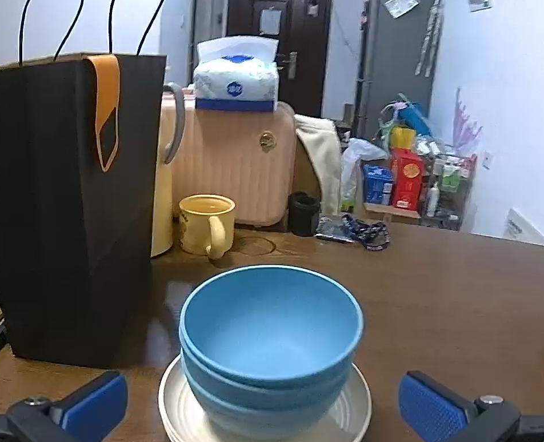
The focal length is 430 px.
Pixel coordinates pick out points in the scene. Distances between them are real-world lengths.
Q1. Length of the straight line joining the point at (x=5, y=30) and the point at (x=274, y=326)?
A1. Around 3.47 m.

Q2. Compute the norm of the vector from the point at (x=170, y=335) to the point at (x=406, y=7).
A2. Around 3.19 m.

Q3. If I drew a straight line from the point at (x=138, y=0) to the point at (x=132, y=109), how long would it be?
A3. Around 2.67 m.

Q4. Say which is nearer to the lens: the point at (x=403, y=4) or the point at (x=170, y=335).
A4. The point at (x=170, y=335).

